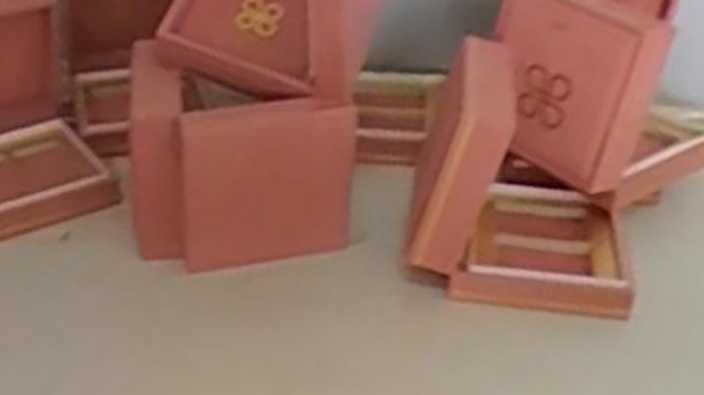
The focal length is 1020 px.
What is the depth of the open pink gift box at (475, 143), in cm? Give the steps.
Opposite edges: (502, 44), (502, 306)
Physical size ≈ 13.5 cm
Size in pixels = 306 - 44 = 262 px
Depth = focal length * physical size / size in pixels = 1020 * 13.5 / 262 = 52.6 cm
